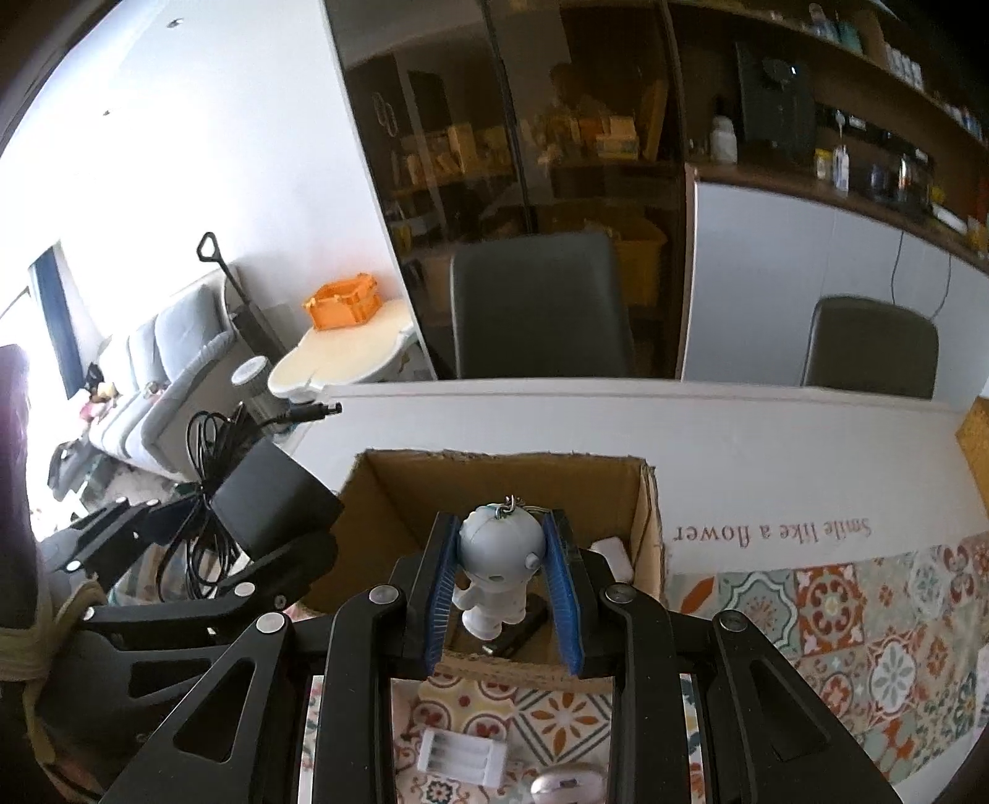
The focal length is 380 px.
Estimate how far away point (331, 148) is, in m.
1.09
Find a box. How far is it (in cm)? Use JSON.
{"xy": [393, 495], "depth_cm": 34.4}
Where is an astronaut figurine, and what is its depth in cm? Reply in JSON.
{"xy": [502, 542], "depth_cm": 10.1}
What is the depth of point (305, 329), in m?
1.78
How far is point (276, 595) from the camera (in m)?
0.10
